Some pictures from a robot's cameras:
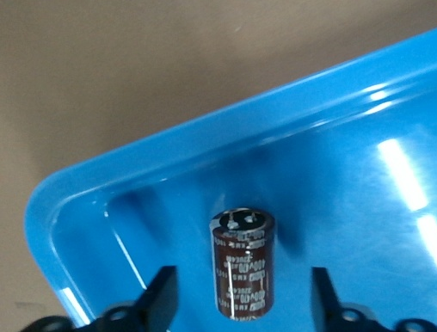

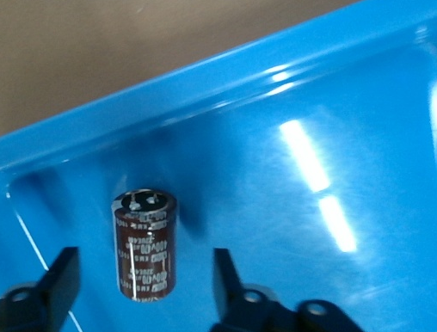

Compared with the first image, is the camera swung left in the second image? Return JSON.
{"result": "no"}
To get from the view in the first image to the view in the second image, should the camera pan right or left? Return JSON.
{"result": "right"}
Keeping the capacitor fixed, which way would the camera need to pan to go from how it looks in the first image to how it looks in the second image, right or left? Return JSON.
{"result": "right"}
